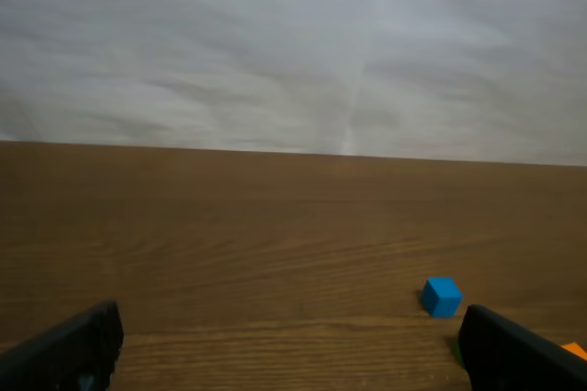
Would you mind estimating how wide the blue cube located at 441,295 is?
1.5 inches

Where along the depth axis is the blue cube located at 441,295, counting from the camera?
13.3 inches

